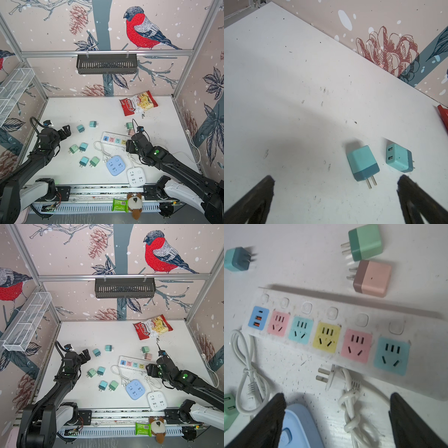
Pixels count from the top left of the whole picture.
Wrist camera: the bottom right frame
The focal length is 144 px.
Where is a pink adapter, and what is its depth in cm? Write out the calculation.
Pixel: (373, 278)
Opposite edges: (355, 274), (388, 281)
Size in pixels = √((388 - 355)² + (281 - 274)²) = 34 px
Real size ≈ 4.6 cm
Distance from the camera = focal length · real size / size in pixels = 144 · 4.6 / 34 = 19.5 cm
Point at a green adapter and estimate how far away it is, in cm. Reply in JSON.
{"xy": [365, 240], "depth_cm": 20.7}
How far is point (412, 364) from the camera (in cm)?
15.9
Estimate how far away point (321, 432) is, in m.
0.198
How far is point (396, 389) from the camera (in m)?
0.184
